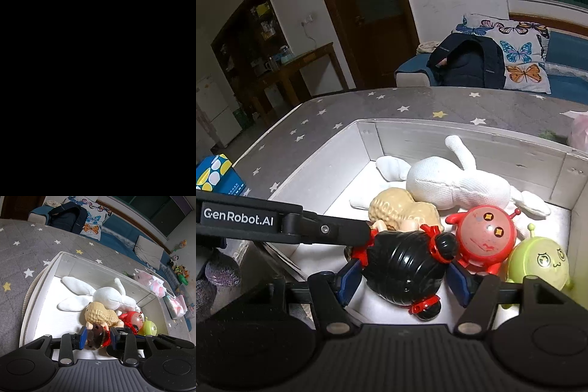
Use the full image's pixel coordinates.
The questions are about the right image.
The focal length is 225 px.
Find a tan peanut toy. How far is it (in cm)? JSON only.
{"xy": [397, 208], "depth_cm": 19.7}
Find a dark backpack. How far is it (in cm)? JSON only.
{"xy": [467, 60], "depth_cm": 95.4}
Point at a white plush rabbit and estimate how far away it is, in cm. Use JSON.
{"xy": [451, 184], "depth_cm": 19.1}
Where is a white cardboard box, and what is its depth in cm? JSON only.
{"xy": [584, 187], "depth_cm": 15.8}
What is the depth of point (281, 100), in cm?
324.8
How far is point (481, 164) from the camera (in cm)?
21.8
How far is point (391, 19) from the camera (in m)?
1.572
